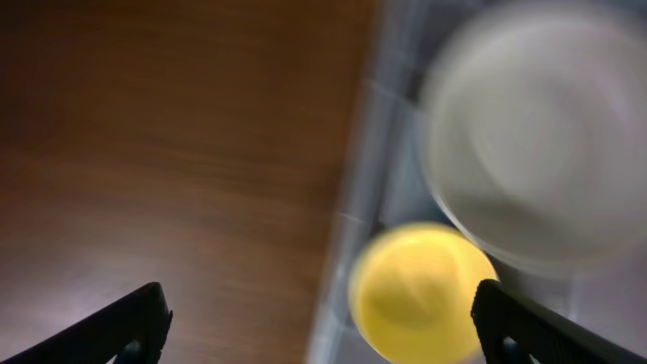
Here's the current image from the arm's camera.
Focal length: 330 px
[INFO] the yellow bowl seen at 421,269 depth from viewpoint: 12.5 in
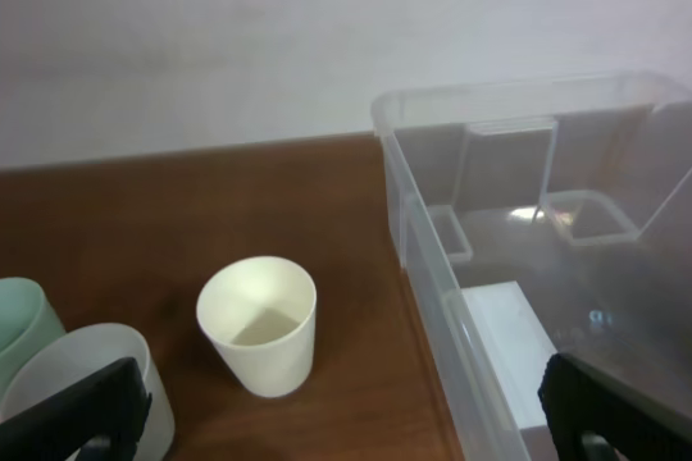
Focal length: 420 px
[INFO] the container seen at 573,183 depth from viewpoint: 17.9 in
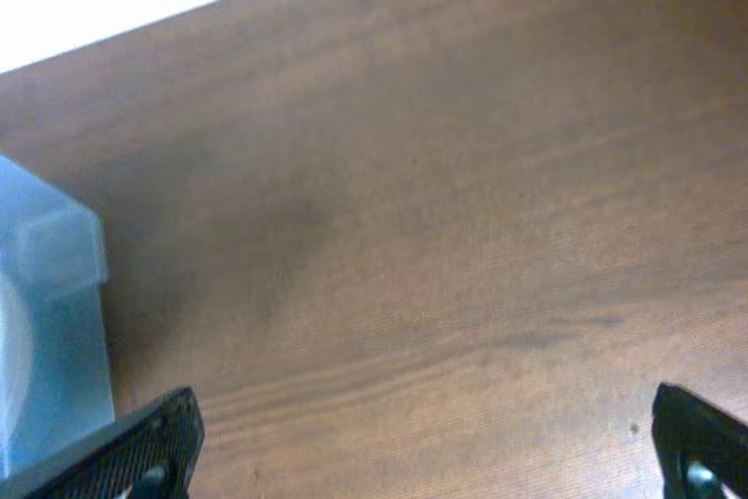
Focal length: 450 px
[INFO] the container seen at 42,359 depth from viewpoint: 12.1 in
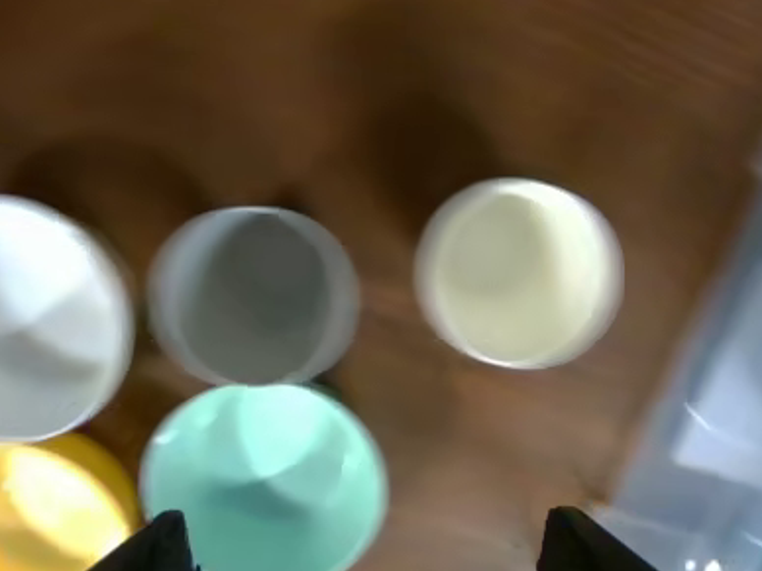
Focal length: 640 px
[INFO] the yellow bowl seen at 12,513 depth from viewpoint: 14.6 in
